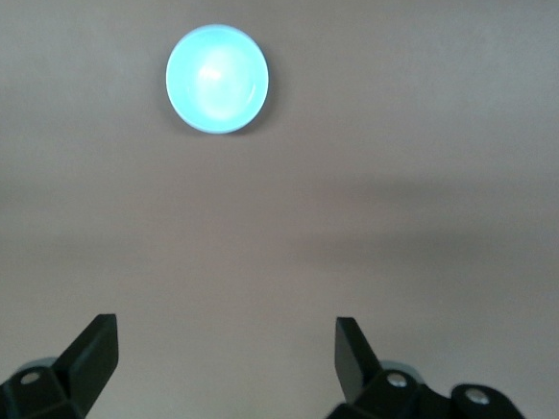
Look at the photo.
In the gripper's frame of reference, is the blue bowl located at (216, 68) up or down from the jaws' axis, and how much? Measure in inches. up 6.9 inches
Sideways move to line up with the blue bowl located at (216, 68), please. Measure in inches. left 1.3 inches
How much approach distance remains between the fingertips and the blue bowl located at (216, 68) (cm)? approx. 32.1 centimeters
